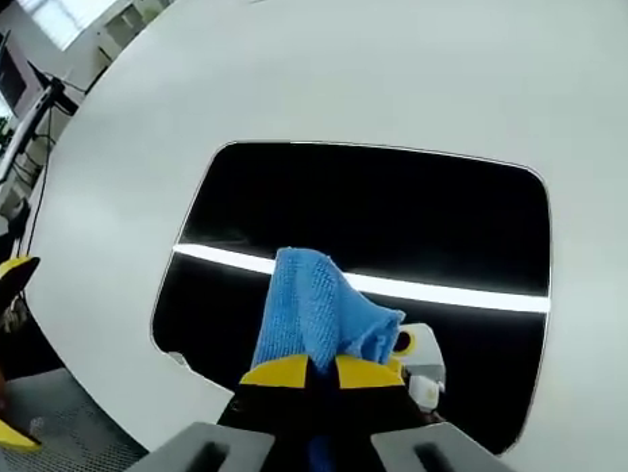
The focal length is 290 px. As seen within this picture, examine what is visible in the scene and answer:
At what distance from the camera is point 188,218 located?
193 mm

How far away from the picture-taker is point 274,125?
8.27 inches

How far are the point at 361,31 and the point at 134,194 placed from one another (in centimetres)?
28.4

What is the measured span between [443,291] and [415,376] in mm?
43

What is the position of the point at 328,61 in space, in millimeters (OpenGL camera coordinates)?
(15, 162, -229)

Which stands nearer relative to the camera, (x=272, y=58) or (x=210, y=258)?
(x=210, y=258)

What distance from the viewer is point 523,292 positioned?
4.43 inches

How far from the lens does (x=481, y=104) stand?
167mm

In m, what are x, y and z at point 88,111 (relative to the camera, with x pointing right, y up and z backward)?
(-0.473, 0.260, -0.415)

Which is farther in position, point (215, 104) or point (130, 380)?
point (215, 104)

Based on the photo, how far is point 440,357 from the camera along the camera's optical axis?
0.115m

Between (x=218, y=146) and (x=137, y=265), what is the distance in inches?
4.73

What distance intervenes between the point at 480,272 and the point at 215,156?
0.653ft

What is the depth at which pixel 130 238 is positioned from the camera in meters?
0.213

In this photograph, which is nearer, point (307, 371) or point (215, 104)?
point (307, 371)

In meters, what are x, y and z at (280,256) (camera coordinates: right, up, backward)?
(-0.015, -0.009, -0.128)

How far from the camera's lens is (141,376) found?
0.160 metres

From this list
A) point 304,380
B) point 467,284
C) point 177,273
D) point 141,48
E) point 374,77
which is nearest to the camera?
point 304,380

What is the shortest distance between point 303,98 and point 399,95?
0.078 m

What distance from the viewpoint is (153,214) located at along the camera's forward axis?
0.703 feet

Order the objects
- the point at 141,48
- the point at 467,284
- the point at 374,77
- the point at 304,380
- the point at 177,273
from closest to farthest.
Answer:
the point at 304,380, the point at 467,284, the point at 177,273, the point at 374,77, the point at 141,48

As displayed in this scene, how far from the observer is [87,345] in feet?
0.608

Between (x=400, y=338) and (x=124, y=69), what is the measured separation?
684 millimetres
